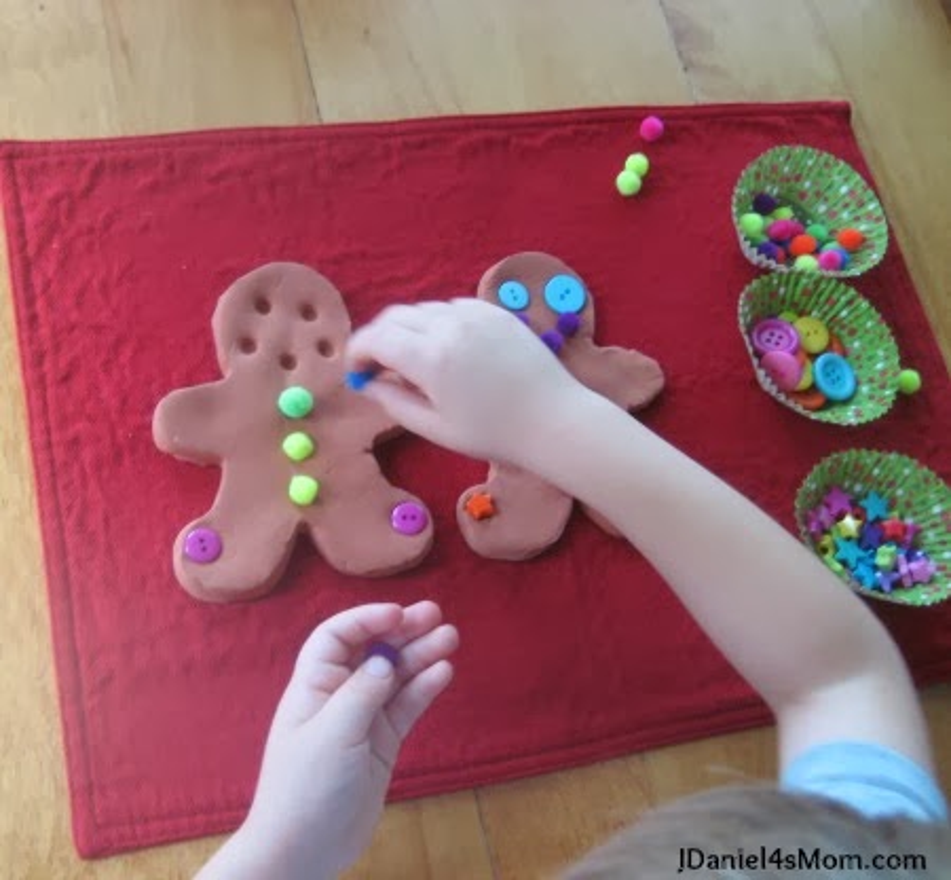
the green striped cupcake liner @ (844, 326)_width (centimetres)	8
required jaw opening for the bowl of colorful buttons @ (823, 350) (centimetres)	8
